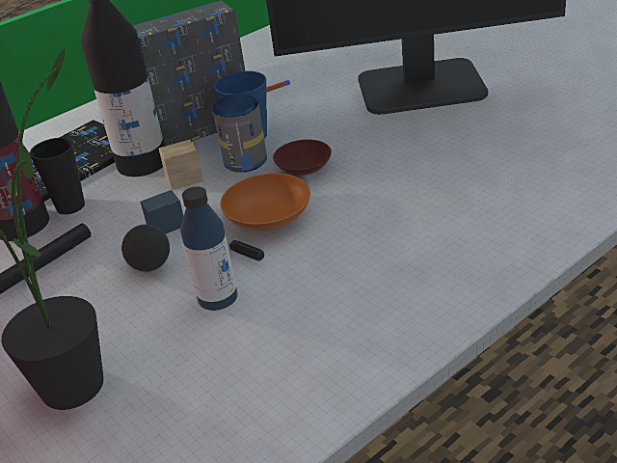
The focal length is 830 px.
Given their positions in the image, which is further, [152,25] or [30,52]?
[30,52]

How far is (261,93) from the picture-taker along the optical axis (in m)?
1.388

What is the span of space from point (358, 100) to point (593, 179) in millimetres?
471

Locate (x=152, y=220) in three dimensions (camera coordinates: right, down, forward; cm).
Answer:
(-23.0, -1.6, 122.3)

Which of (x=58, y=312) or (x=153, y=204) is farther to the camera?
(x=153, y=204)

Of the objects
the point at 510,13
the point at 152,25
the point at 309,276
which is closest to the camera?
the point at 309,276

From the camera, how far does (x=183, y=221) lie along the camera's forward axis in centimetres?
103.0

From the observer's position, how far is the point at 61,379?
0.935 meters

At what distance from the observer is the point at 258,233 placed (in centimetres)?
121.9

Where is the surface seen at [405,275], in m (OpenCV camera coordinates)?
(0.129, 0.058, 1.105)

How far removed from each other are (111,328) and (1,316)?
0.167 metres

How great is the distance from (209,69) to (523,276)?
65.6 cm

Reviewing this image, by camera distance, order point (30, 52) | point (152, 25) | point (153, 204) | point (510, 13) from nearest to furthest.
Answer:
point (153, 204)
point (152, 25)
point (510, 13)
point (30, 52)

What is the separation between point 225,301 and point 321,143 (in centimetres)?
38.8

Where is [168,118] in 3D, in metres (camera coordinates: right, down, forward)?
(-0.241, -0.195, 1.426)

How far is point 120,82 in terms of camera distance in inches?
50.91

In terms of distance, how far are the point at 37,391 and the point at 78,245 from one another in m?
0.331

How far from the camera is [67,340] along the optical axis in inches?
36.44

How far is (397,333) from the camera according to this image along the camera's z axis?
3.337 feet

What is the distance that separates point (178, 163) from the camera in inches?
52.11

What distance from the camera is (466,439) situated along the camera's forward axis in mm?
2019

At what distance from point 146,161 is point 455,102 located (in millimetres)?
550
